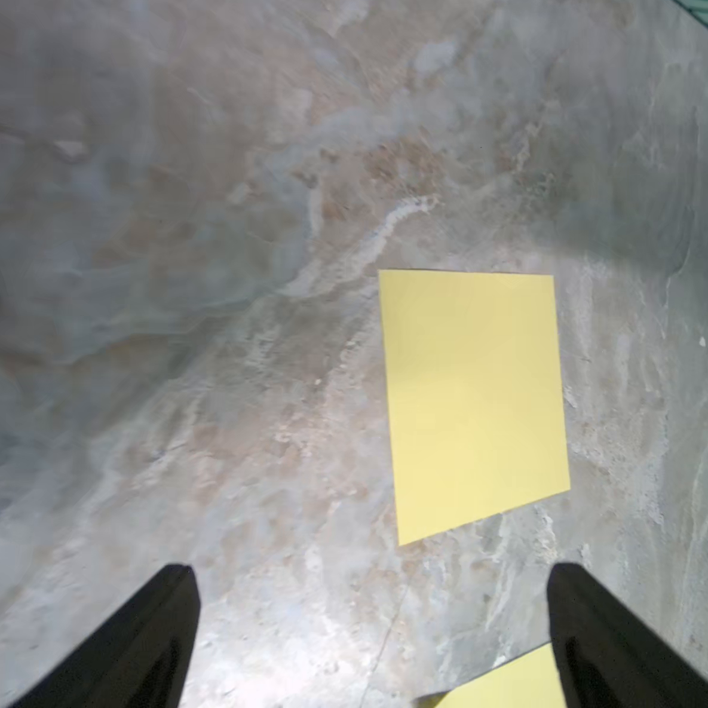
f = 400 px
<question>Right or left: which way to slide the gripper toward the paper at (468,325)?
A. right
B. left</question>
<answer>A</answer>
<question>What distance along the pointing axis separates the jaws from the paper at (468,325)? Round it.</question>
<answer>5 inches</answer>
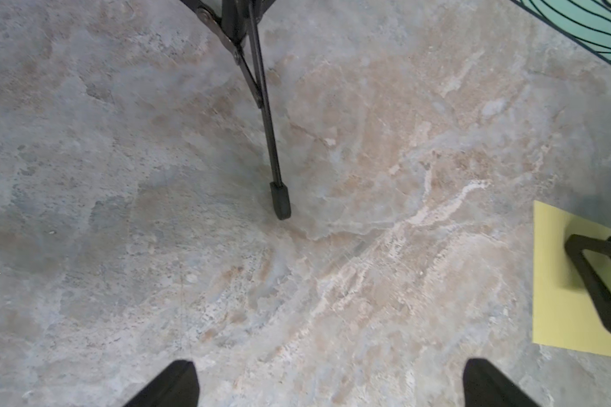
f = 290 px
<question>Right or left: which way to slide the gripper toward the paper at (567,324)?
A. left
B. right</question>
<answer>B</answer>
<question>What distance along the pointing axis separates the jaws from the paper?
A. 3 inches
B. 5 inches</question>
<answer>B</answer>
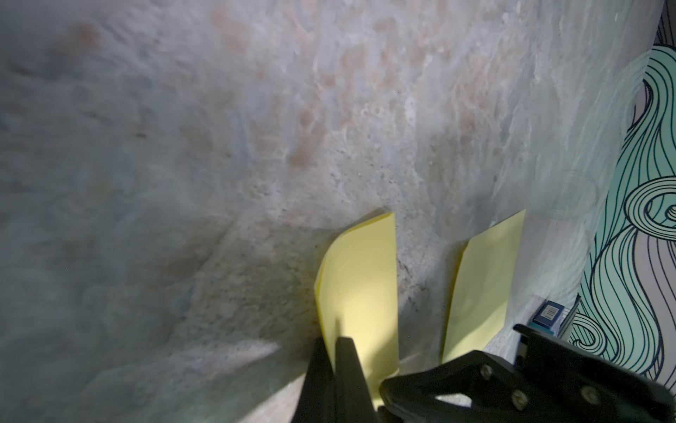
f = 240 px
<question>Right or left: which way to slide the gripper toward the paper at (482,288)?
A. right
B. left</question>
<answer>A</answer>
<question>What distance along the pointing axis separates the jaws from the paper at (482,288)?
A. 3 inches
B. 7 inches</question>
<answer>A</answer>
